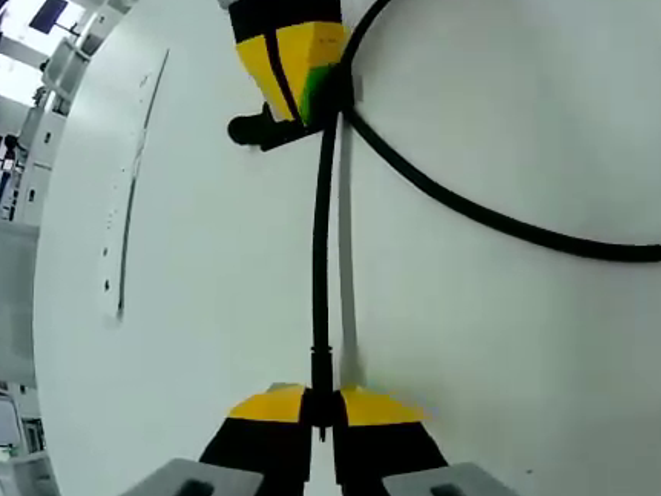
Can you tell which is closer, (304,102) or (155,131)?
(304,102)

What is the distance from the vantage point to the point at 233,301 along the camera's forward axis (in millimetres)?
156

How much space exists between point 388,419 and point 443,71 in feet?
0.431

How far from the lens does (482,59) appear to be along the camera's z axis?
10.9 cm

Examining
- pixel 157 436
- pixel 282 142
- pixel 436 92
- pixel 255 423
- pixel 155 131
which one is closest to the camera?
pixel 255 423

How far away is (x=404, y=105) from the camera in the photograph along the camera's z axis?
12.5cm

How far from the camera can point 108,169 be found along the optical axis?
11.37 inches

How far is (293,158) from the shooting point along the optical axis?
0.150 meters

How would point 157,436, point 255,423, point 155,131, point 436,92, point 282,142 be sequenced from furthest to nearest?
point 155,131, point 157,436, point 282,142, point 436,92, point 255,423

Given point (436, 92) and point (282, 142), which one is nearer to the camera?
point (436, 92)

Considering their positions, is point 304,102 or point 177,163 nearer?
point 304,102

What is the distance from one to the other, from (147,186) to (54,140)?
209.5 centimetres

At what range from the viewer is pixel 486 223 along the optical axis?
0.099 m

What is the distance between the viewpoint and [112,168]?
281mm

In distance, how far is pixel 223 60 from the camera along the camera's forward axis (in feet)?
0.668

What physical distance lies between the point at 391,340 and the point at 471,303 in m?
0.032

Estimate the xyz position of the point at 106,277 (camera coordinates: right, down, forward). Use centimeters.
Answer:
(-20.0, 2.9, 23.9)

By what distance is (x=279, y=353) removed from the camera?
13.7 cm

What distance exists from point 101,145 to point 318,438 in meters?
0.413

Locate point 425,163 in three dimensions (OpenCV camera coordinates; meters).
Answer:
(0.037, -0.032, 0.117)

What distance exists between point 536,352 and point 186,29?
38.5cm

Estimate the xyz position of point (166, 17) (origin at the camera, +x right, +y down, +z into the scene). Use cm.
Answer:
(-22.3, -31.3, 31.7)

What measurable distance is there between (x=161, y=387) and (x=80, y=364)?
20.4 cm
